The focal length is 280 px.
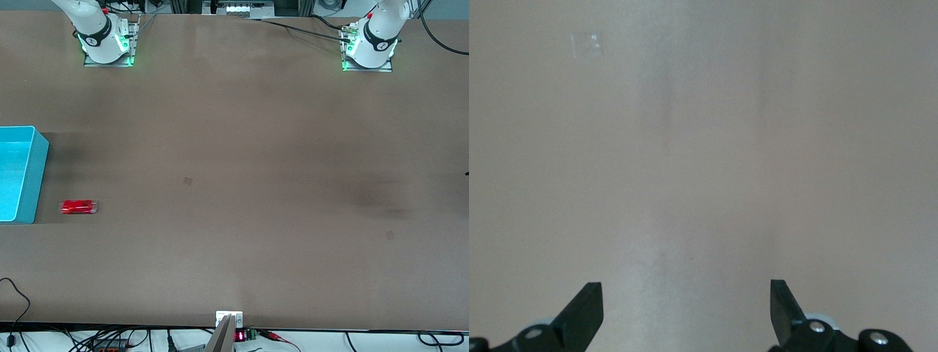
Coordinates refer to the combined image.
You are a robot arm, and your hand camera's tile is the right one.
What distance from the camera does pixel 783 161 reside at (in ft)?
1.03

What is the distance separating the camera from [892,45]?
30.5 centimetres

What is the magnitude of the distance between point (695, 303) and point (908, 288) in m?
0.26

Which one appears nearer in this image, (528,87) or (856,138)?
(528,87)

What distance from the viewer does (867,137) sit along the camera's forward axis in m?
0.32

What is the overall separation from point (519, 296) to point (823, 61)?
0.42 meters

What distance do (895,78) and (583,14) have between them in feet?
1.10

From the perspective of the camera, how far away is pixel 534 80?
284 millimetres

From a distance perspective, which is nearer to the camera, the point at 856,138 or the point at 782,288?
the point at 782,288

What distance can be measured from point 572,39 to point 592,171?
0.13 meters

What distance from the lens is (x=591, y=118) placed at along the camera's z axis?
0.29m

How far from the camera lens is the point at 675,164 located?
0.31 meters

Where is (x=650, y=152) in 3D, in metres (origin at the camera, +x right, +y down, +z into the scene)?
(-0.058, -0.029, 0.302)

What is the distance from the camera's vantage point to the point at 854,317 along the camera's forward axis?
34.7cm

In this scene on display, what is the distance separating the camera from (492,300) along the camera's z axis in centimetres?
31.2

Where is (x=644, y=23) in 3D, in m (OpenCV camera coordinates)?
(-0.062, -0.156, 0.284)

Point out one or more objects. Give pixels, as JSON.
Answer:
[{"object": "small clear square", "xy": [586, 44]}]
